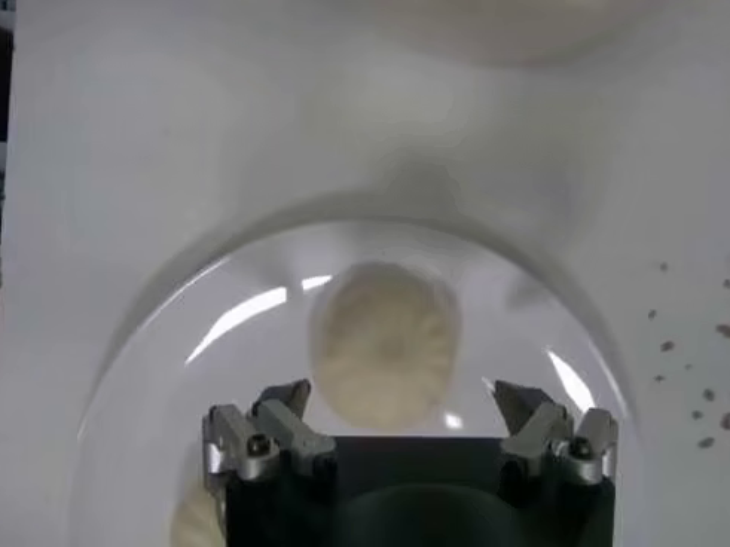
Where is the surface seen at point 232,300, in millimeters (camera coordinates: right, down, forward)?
(-75, 16, 281)

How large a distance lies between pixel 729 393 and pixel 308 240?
11.09 inches

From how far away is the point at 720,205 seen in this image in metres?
0.310

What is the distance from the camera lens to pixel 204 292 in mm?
276

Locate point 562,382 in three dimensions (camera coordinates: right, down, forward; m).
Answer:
(0.118, 0.065, 0.290)

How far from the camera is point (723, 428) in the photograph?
0.303 m

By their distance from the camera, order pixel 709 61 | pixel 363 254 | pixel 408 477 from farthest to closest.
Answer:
pixel 709 61 > pixel 363 254 > pixel 408 477

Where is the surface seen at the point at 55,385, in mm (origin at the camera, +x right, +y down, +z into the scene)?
(-181, 66, 291)

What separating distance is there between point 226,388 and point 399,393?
0.329ft

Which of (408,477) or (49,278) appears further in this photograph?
(49,278)

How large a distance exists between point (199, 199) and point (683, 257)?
30.5 cm

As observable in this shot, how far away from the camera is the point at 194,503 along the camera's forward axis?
0.279 metres

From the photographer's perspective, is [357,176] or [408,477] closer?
[408,477]

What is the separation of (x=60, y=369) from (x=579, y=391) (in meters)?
0.306

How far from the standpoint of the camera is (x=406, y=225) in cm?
27.6

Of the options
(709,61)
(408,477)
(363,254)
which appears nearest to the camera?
(408,477)

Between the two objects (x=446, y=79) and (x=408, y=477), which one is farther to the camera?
(x=446, y=79)

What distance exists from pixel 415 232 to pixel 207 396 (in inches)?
5.97

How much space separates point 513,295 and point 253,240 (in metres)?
0.158

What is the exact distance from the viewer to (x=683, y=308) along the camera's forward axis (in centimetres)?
30.6

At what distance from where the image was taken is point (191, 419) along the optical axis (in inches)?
11.20

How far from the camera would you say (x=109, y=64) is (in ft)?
1.006

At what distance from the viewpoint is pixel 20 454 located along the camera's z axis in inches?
11.30
